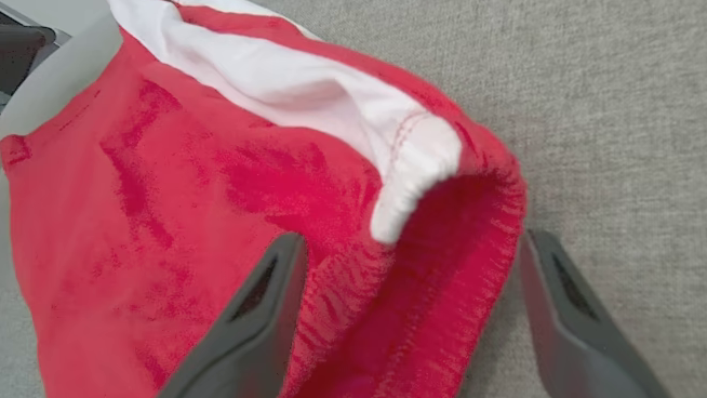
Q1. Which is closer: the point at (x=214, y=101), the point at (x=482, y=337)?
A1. the point at (x=482, y=337)

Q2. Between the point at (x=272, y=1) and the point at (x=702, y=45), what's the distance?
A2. 7.8 inches

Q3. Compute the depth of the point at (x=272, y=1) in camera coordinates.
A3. 10.3 inches

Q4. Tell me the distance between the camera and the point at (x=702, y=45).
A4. 4.5 inches

